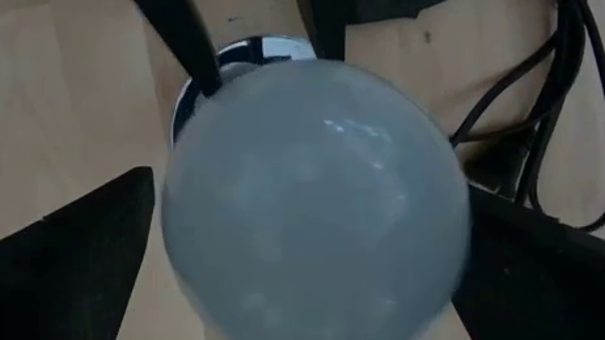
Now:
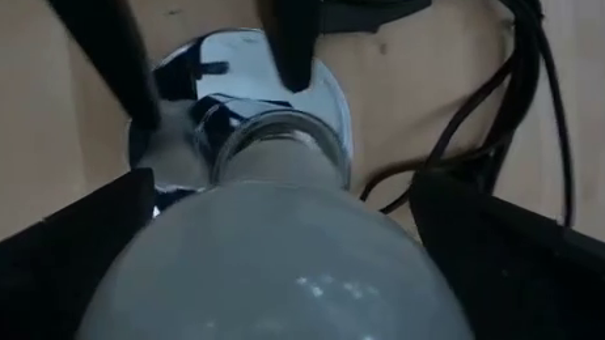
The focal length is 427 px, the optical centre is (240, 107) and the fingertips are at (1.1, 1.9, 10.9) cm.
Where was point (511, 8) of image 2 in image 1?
out of view
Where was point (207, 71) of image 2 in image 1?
[270, 61]
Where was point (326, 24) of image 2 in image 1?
[365, 13]
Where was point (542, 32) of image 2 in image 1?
[586, 5]
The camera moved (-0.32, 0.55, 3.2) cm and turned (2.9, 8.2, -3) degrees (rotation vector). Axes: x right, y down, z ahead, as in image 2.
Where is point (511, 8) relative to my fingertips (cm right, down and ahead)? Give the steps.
In image 1: out of view, so can't triangulate
Estimated depth: about 22.0 cm
Right of the camera: about 14.1 cm
Down from the camera: about -5.2 cm
Offset = (right, down, depth) - fingertips = (14.1, -5.2, 22.0) - (1.1, 1.9, 10.9) = (13.0, -7.1, 11.1) cm
Would the fingertips close on that exact spot? no
